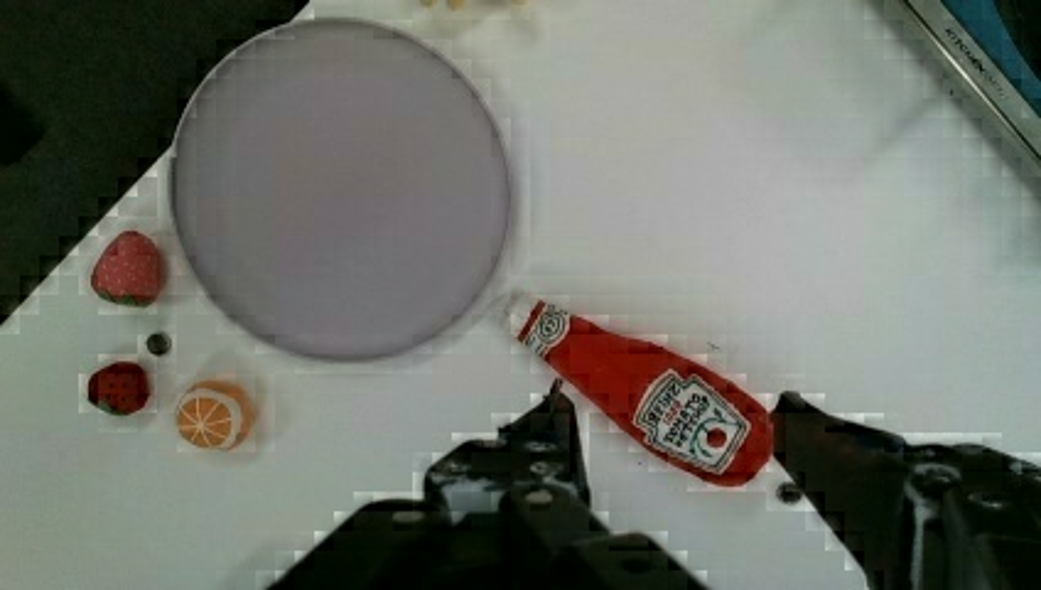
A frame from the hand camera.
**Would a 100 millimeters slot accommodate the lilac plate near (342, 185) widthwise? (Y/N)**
N.

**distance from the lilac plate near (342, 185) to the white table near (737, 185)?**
291 millimeters.

